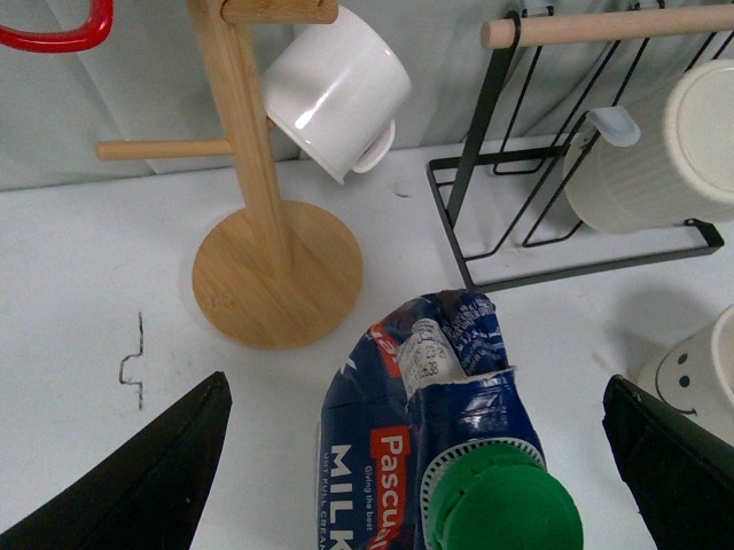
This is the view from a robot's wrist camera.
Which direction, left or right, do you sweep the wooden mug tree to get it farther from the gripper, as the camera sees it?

left

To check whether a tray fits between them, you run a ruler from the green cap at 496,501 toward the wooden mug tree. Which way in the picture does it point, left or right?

left

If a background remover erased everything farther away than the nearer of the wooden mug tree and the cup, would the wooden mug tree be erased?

yes

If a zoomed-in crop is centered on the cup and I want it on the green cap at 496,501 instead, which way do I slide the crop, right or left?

right

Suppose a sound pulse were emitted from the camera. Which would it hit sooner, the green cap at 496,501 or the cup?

the green cap

